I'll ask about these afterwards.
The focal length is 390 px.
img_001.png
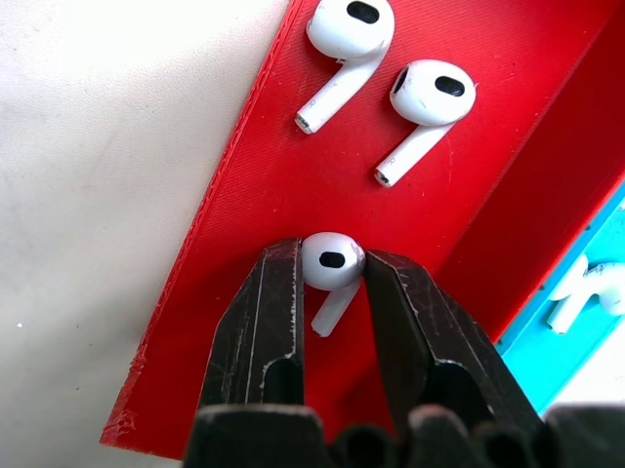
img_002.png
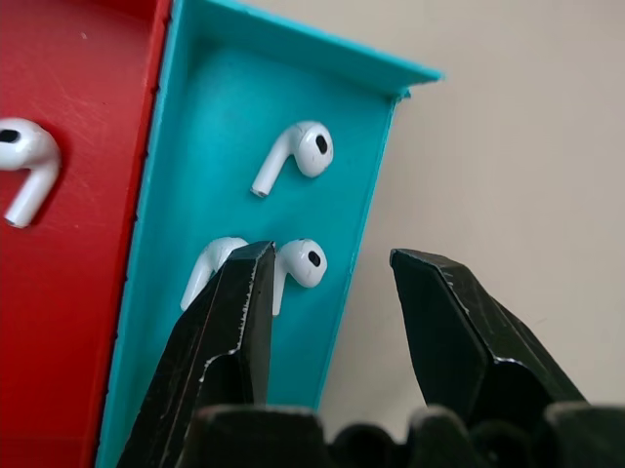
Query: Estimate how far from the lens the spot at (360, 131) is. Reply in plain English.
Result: 13 centimeters, roughly.
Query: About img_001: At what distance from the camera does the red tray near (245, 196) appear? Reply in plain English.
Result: About 10 centimeters from the camera.
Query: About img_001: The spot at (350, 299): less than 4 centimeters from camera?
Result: no
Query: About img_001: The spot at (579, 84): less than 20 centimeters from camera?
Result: yes
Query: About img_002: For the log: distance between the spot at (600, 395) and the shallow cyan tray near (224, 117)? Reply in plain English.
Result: Looks like 21 centimeters.
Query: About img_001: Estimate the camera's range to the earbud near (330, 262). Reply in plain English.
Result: About 9 centimeters from the camera.
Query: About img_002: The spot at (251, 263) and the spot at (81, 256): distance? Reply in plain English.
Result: Estimated: 7 centimeters.
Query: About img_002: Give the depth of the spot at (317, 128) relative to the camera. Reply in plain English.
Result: It's roughly 12 centimeters from the lens.
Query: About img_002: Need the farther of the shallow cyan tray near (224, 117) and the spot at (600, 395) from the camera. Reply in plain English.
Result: The spot at (600, 395), by depth.
